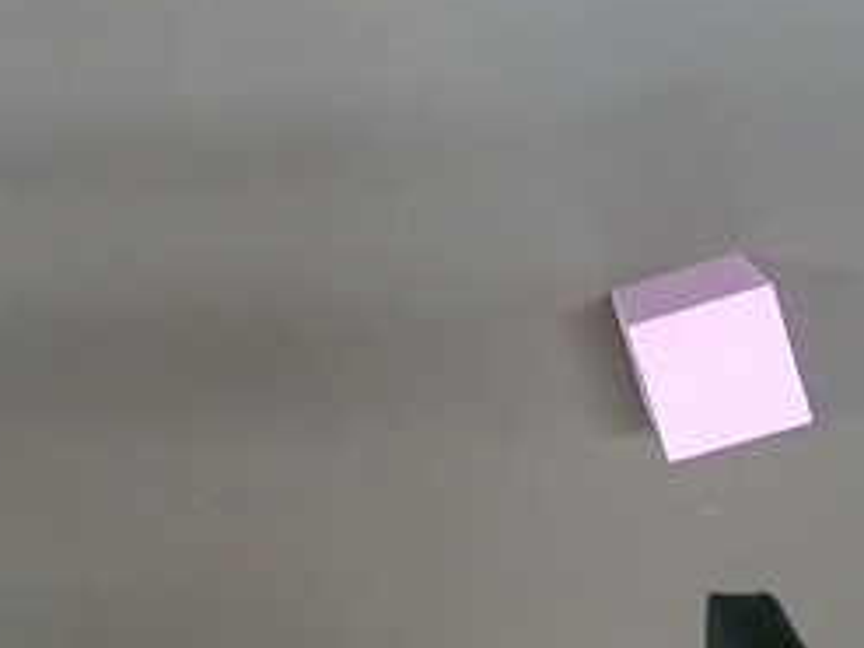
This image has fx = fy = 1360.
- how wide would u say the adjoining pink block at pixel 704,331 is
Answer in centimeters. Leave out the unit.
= 6
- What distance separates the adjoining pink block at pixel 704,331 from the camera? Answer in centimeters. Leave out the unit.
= 54
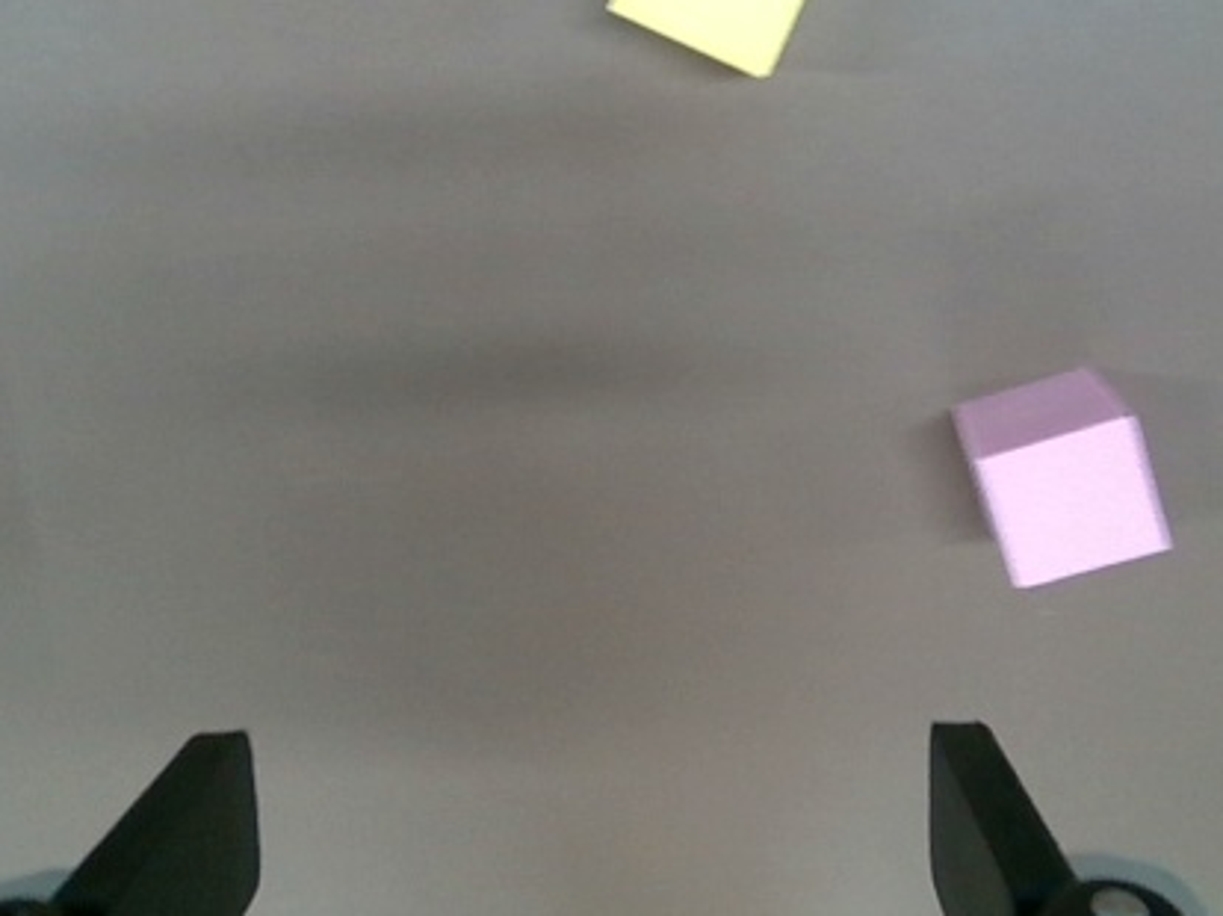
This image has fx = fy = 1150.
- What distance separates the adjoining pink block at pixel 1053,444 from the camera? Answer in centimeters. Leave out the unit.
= 44
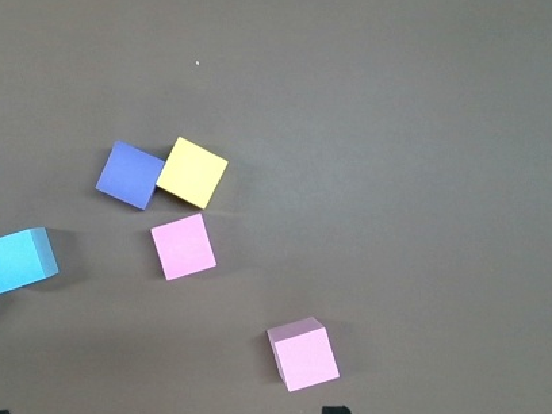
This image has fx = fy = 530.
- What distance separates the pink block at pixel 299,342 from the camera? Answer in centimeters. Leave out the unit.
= 59
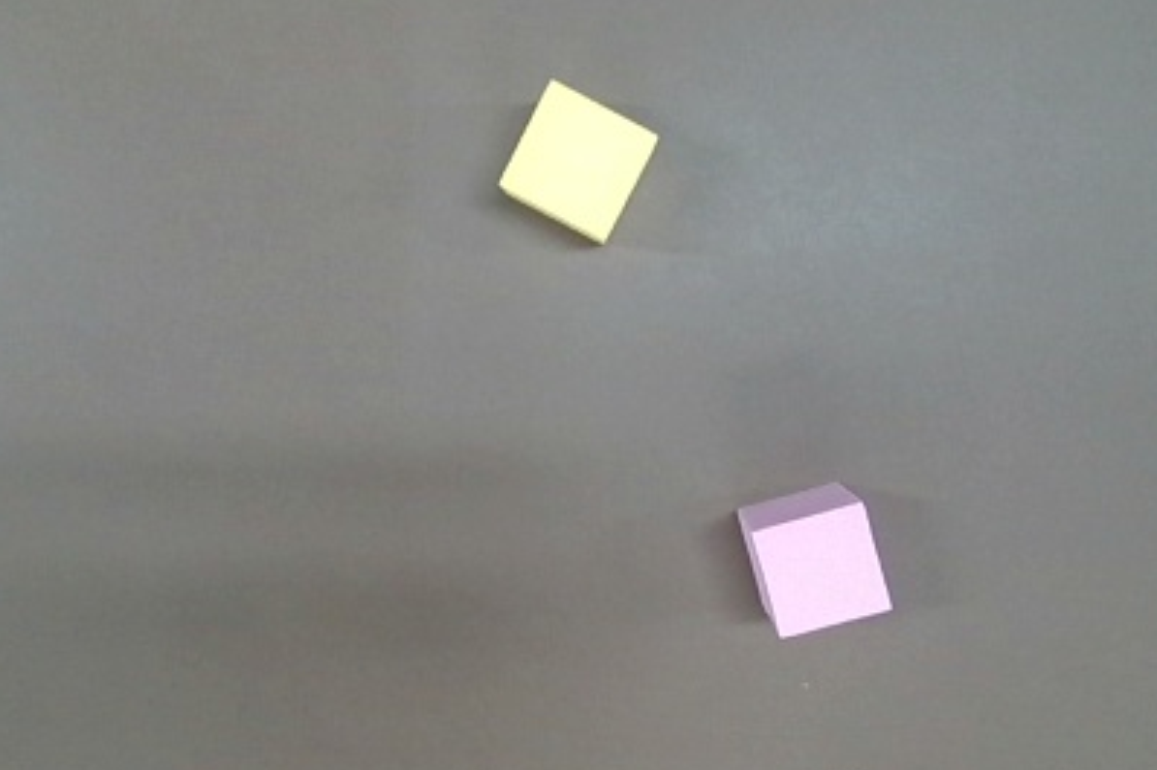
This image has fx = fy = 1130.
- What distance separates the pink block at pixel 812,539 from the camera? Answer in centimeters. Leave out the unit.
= 58
